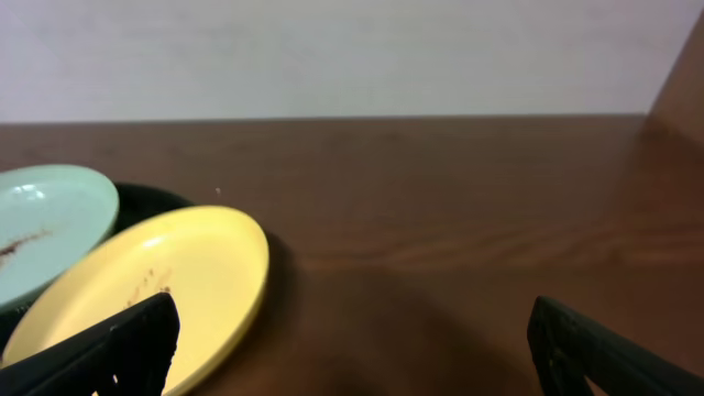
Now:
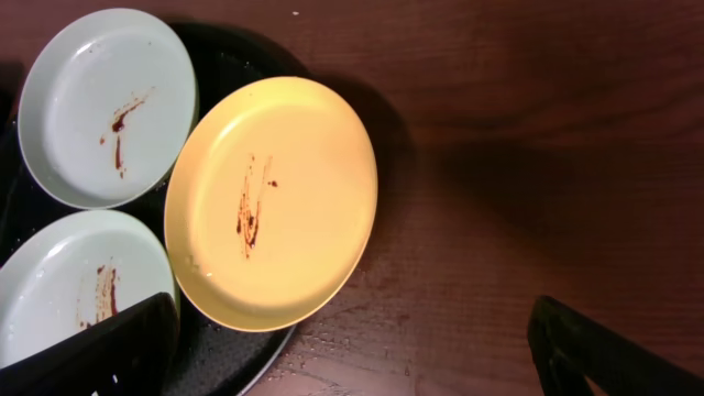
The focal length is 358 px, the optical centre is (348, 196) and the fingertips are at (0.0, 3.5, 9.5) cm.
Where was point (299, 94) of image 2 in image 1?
[213, 220]
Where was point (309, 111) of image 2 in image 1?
[218, 235]
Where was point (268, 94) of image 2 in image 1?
[184, 221]
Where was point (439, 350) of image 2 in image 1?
out of view
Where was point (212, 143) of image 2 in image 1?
[113, 260]
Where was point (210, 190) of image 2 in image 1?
[93, 301]
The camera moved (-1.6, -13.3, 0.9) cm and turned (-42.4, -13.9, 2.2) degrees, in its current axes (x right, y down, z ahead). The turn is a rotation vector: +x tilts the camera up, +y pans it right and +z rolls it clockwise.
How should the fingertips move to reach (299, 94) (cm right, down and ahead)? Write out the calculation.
In image 1: (213, 220)
Lens distortion: small
With the camera's turn undone = (213, 220) rotated by (42.4, 13.9, -2.2) degrees = (283, -76)
Disparity in y = -76 - 94 = -170 px
Pixels from centre = -76 - 196 = -272 px
Depth = (focal length * move down - pixels from centre * move ahead) / disparity = (358 * (-13.3) - (-272) * 0.9) / (-170) = (-4761.4 - (-244.8)) / (-170) = -4516.6 / (-170) = 26.6 cm
Right of the camera = (x - centre x) * depth / focal length = (299 - 348) * 26.6 / 358 = -3.6 cm
Down from the camera = (y - centre y) * depth / focal length = (94 - 196) * 26.6 / 358 = -7.6 cm
Offset = (right, down, depth) - fingertips = (-3.6, -7.6, 26.6) - (0.0, 3.5, 9.5) = (-3.6, -11.1, 17.1) cm
If I closed now, would that point be between the fingertips? no
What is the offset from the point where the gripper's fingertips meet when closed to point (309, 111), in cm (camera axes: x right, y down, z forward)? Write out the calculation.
In image 1: (218, 235)
Lens distortion: small
With the camera's turn undone = (218, 235) rotated by (42.4, 13.9, -2.2) degrees = (293, -55)
Disparity in y = -55 - 111 = -166 px
Pixels from centre = -55 - 196 = -251 px
Depth = (focal length * move down - pixels from centre * move ahead) / disparity = (358 * (-13.3) - (-251) * 0.9) / (-166) = (-4761.4 - (-225.9)) / (-166) = -4535.5 / (-166) = 27.3 cm
Right of the camera = (x - centre x) * depth / focal length = (309 - 348) * 27.3 / 358 = -3.0 cm
Down from the camera = (y - centre y) * depth / focal length = (111 - 196) * 27.3 / 358 = -6.5 cm
Offset = (right, down, depth) - fingertips = (-3.0, -6.5, 27.3) - (0.0, 3.5, 9.5) = (-3.0, -10.0, 17.8) cm
If I closed now, would that point be between the fingertips? no
